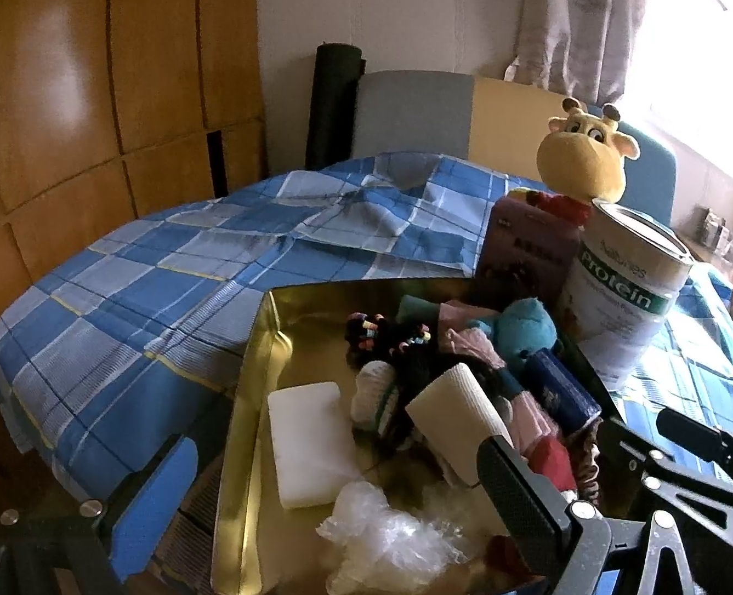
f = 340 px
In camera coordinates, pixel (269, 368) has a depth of 11.6 inches.
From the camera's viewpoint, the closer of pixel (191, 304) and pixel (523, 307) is pixel (523, 307).
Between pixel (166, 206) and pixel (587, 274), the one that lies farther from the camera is pixel (166, 206).
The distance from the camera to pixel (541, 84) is 35.1 inches.
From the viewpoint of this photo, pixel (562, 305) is 12.4 inches away.
